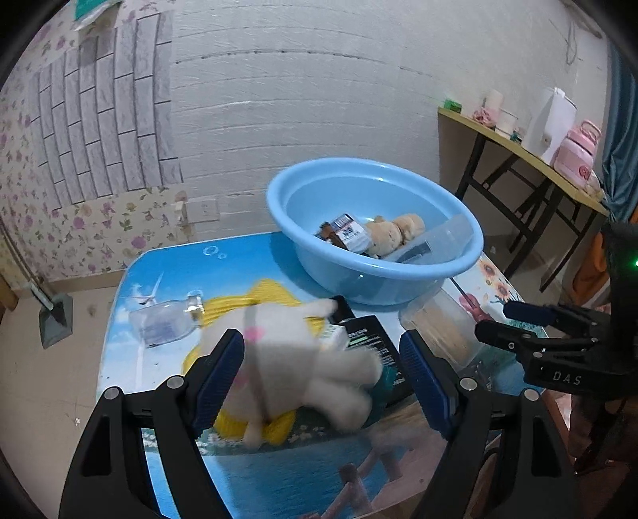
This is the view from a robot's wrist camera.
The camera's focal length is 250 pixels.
Input: Is the spot at pixel x=322, y=109 or the brown plush toy at x=393, y=236 the nearer one?
Output: It's the brown plush toy at x=393, y=236.
Input: Of the packet at x=347, y=234 and the yellow hat at x=271, y=293, which has the smaller depth?
Output: Should be the yellow hat.
Input: The spot at pixel x=481, y=438 — depth?
Output: That's 4.3 cm.
